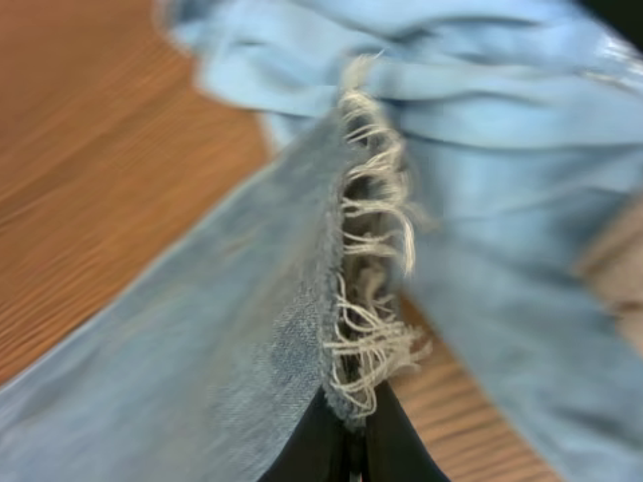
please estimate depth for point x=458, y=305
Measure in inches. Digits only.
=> 8.0
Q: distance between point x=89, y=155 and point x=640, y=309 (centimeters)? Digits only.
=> 29.6
